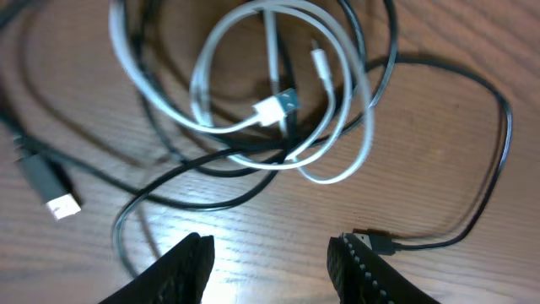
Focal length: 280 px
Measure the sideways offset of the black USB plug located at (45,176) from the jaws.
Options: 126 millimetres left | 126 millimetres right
126 millimetres left
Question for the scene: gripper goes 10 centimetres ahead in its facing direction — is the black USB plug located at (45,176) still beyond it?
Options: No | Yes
No
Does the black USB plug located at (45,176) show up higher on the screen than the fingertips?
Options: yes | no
yes
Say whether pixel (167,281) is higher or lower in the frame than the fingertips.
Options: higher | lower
lower
